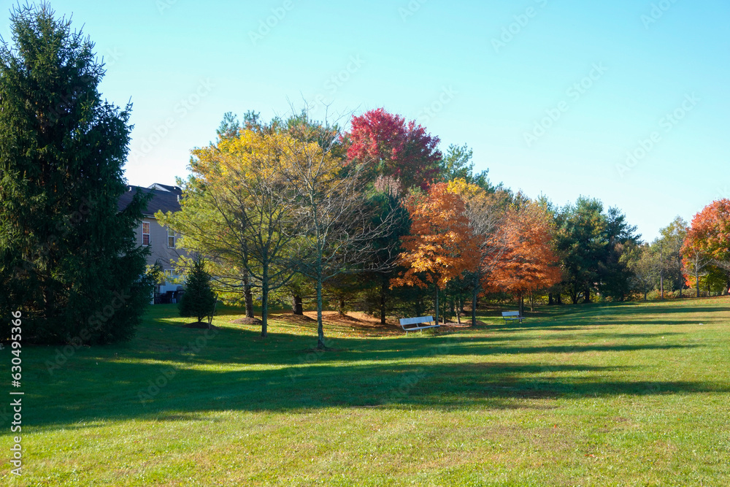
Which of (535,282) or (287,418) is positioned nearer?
(287,418)

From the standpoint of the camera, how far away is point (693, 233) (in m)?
48.1

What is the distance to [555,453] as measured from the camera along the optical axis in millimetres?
6121

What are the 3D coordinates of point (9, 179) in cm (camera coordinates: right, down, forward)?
(-1124, -201, 1590)

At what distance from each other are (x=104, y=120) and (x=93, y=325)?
7224 millimetres

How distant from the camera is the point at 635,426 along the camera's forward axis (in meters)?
7.18

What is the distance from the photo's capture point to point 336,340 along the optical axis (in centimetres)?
2245

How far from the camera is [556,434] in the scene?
22.6ft

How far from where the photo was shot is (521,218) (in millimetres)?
35781

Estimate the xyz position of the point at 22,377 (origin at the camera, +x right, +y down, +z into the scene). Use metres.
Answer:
(-8.63, 3.36, 12.67)

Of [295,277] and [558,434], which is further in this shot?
[295,277]

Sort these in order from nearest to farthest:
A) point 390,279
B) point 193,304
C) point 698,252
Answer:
point 193,304, point 390,279, point 698,252

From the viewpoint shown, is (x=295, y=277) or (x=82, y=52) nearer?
(x=82, y=52)

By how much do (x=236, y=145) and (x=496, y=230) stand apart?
16.2m

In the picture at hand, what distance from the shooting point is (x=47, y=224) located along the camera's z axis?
53.9ft

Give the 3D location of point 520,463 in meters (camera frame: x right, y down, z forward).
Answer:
(1.80, 2.55, 5.84)

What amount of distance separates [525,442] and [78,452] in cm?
591

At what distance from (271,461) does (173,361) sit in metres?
11.5

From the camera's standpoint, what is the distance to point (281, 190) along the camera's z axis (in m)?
22.1

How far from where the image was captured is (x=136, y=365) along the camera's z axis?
603 inches

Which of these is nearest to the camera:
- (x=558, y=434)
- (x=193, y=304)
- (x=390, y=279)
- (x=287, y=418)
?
(x=558, y=434)

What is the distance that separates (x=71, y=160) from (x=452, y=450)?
1630cm

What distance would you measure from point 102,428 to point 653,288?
224 feet
